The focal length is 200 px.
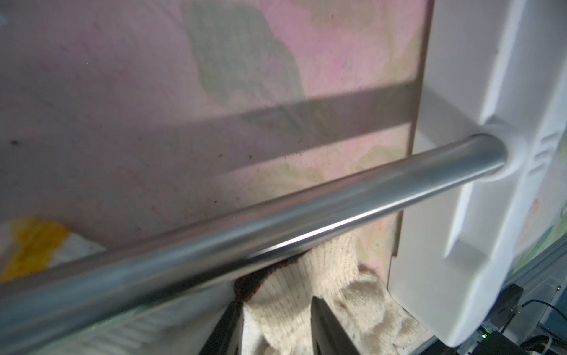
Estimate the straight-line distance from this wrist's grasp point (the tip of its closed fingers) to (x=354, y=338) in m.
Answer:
0.070

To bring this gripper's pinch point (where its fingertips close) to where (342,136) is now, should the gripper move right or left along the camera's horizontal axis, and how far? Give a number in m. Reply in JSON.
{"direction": "right", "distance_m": 0.029}

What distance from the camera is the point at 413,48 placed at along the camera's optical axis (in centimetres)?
8.4

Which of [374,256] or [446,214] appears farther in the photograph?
[374,256]

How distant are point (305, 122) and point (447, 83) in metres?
0.056

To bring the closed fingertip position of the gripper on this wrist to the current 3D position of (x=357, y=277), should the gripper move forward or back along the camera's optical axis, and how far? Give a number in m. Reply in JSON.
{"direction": "forward", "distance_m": 0.026}

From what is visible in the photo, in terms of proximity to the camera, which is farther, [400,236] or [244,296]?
[400,236]

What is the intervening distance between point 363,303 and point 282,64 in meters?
0.131

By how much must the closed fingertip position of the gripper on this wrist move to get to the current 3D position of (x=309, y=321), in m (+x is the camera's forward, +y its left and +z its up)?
(0.015, -0.018, -0.018)

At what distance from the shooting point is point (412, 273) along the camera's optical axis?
11.8 cm

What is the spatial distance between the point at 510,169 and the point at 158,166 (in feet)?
0.391

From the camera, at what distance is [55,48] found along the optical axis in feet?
0.159

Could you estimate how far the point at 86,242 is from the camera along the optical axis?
0.064 meters

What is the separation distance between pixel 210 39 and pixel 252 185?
4.6cm

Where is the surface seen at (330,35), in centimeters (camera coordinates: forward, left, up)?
(7.1, -1.9, 5.2)

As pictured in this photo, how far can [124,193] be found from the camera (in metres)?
0.064

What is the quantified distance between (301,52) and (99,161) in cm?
7.2

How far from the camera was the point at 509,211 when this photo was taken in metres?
0.075

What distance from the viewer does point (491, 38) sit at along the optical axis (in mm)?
62

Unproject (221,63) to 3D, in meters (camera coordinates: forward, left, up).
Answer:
(0.062, 0.017, 0.037)

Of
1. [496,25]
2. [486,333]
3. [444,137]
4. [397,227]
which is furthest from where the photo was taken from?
[486,333]

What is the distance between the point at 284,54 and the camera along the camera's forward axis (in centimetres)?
6.8

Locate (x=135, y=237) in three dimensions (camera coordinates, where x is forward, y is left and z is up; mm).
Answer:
(70, 50, -16)

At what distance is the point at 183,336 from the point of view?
0.087 metres

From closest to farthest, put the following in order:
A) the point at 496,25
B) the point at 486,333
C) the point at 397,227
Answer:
1. the point at 496,25
2. the point at 397,227
3. the point at 486,333

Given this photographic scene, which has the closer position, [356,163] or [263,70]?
[263,70]

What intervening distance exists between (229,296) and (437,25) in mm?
134
